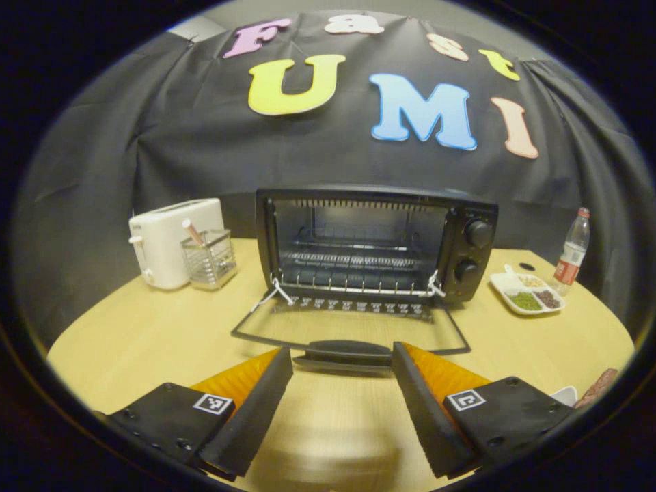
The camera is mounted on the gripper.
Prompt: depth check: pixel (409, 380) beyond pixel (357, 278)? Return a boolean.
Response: false

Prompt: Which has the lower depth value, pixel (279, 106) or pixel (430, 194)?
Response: That's pixel (430, 194).

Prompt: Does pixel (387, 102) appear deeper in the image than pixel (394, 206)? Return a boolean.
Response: true

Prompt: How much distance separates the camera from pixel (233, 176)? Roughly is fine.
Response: Close to 635 mm.

